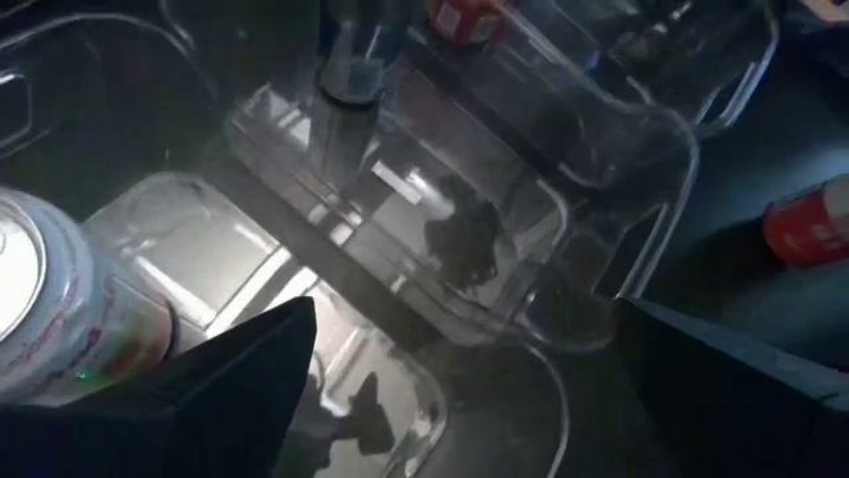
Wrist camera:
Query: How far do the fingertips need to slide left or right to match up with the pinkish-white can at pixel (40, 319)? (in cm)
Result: Maybe 11.7 centimeters to the left.
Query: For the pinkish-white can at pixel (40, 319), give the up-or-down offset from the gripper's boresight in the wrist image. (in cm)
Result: Moving 0.4 centimeters down aligns it.
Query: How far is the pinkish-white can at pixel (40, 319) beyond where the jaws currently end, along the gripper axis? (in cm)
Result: The pinkish-white can at pixel (40, 319): 0.6 centimeters.
